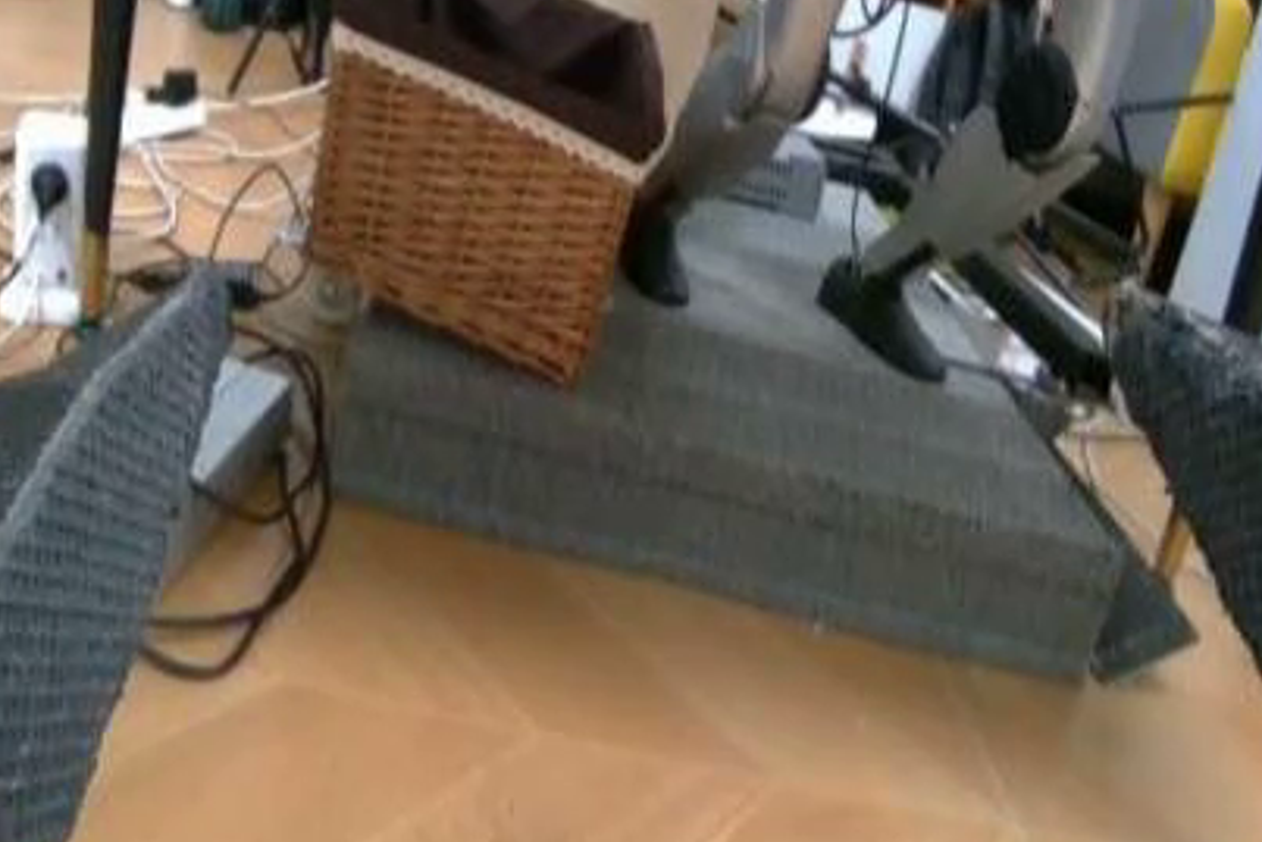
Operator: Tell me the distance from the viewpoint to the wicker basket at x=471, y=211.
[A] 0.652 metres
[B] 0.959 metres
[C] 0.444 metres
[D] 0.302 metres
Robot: B
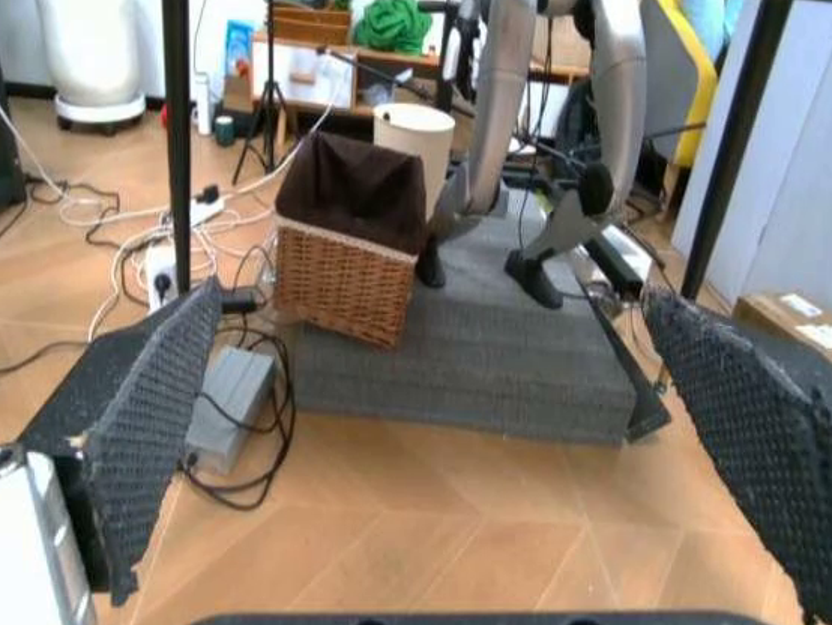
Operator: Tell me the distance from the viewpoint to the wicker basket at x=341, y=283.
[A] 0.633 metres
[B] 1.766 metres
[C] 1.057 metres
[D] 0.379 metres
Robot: C
